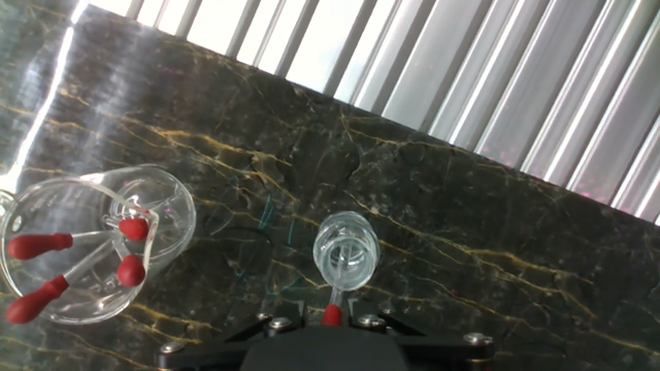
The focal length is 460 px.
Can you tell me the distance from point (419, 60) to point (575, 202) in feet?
0.55

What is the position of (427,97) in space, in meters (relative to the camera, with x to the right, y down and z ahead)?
(0.073, -0.065, 0.362)

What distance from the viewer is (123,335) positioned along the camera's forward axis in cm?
38.0

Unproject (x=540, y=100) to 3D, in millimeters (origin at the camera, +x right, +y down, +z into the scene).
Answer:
(161, -62, 362)

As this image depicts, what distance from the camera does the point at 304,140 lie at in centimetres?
36.3

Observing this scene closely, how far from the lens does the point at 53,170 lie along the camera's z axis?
0.37 m

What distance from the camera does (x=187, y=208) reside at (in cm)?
36.5

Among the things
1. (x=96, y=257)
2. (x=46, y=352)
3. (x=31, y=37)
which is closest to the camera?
(x=96, y=257)

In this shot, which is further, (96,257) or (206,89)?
(206,89)

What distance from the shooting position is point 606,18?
1.165ft

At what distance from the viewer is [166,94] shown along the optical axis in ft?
1.18

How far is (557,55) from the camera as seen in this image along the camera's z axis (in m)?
0.36

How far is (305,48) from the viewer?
358 mm

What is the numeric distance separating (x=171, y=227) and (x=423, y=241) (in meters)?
0.20

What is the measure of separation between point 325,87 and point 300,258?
13.7 cm

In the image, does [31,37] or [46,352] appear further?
[46,352]

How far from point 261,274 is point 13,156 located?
0.21m

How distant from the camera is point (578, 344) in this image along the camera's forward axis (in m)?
0.38

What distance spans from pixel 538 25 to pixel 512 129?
3.17 inches

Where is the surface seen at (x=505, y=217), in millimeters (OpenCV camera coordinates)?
(136, 29, 369)

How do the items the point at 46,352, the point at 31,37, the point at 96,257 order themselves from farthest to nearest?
the point at 46,352 > the point at 31,37 > the point at 96,257

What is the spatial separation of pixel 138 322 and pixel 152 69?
0.661 feet
